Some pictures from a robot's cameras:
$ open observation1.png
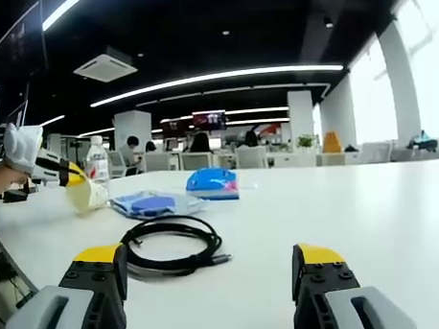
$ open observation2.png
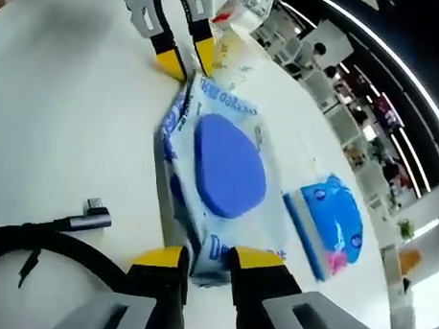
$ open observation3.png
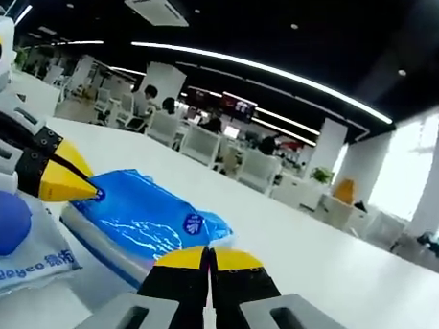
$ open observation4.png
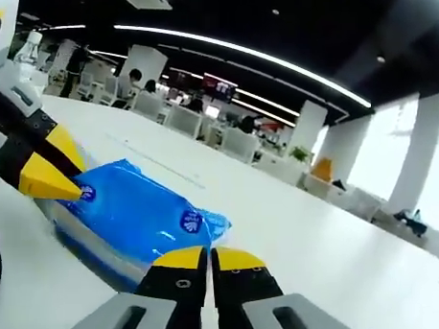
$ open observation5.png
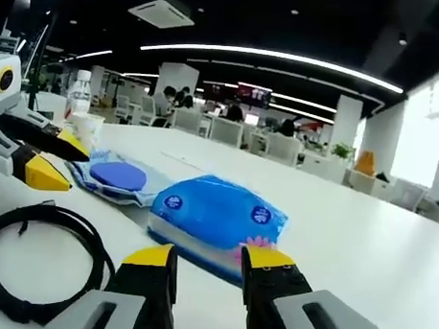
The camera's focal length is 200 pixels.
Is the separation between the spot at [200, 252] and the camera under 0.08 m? No
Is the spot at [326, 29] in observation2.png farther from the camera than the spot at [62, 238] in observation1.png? Yes
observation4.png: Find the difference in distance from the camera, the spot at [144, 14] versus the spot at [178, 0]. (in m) 0.45 m
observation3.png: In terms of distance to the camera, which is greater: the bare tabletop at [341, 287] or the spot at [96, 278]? The bare tabletop at [341, 287]
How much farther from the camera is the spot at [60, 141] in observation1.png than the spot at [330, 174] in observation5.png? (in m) 1.34 m
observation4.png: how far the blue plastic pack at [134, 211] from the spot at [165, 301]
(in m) 0.09 m
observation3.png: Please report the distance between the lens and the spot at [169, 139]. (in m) 3.03 m
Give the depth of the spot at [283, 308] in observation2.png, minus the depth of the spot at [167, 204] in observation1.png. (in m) -0.33 m
